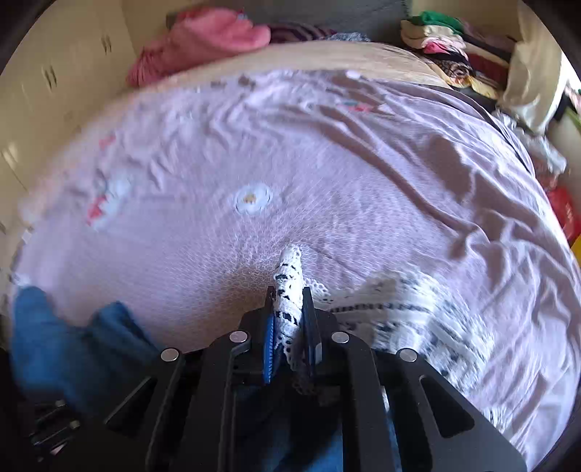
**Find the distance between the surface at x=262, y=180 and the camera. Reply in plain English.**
The surface at x=262, y=180 sits about 20.0 cm away.

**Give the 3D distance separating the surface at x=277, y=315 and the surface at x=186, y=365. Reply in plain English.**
Just about 4.5 cm.

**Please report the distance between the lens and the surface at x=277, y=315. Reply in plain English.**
It's 9.4 cm away.

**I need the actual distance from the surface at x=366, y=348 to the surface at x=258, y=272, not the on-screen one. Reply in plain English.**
I get 9.5 cm.

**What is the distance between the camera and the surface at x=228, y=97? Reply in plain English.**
34.6 cm.

